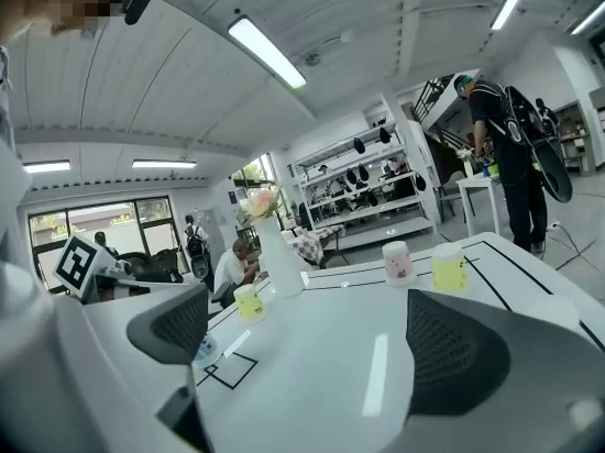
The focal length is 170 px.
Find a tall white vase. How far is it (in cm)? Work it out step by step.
Pixel: (285, 274)
Opposite edges: (264, 262), (292, 252)
Apparent size = √((292 - 264)² + (262 - 252)²) = 30 px
Physical size ≈ 8.7 cm
Distance from the camera = focal length · physical size / apparent size = 170 · 8.7 / 30 = 49.3 cm
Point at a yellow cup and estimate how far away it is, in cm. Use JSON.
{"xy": [251, 307], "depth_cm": 36.2}
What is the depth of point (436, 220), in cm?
244.6
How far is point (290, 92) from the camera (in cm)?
220.7
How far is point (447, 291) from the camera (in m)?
0.220
